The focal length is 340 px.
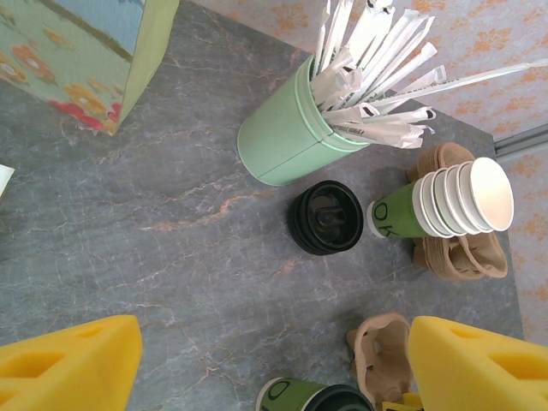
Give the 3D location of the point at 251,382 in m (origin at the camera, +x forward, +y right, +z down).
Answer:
(0.380, -0.021, 0.200)

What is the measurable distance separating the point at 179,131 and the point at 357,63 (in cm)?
21.4

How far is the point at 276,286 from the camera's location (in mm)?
423

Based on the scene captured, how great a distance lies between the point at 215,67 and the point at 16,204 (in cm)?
28.1

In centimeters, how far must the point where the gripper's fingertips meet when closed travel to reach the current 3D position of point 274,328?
33.4

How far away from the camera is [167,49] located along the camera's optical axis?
420 millimetres

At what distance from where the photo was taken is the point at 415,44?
0.312m

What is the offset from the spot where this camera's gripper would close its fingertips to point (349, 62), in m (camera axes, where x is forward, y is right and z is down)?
(0.156, 0.058, -0.142)

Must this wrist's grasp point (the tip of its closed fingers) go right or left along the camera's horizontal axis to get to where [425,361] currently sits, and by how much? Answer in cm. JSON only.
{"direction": "right", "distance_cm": 3.8}

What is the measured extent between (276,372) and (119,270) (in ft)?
0.707

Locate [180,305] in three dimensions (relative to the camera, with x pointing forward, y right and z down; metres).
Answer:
(0.361, -0.096, 0.106)

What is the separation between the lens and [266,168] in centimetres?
41.3

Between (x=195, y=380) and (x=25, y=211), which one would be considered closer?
(x=25, y=211)

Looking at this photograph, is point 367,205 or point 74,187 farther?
point 367,205

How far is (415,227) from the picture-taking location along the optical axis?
17.57 inches

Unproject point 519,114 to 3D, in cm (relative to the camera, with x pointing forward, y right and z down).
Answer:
(69.9, 52.3, -19.3)

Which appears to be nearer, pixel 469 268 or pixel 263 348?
pixel 263 348

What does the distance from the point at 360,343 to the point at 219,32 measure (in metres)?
0.465

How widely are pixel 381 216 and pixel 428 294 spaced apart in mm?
177

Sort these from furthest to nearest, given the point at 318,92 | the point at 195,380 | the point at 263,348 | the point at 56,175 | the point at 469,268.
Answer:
the point at 469,268 > the point at 263,348 > the point at 195,380 > the point at 56,175 > the point at 318,92

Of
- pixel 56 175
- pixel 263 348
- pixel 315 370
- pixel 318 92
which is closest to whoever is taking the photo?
pixel 318 92

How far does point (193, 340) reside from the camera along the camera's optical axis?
1.180 ft

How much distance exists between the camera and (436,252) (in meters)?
0.495

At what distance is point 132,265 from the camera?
13.64 inches

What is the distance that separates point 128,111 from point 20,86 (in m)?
0.099

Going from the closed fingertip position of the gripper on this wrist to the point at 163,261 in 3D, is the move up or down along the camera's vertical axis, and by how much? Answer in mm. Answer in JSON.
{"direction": "down", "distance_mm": 25}

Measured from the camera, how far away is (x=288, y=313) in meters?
0.422
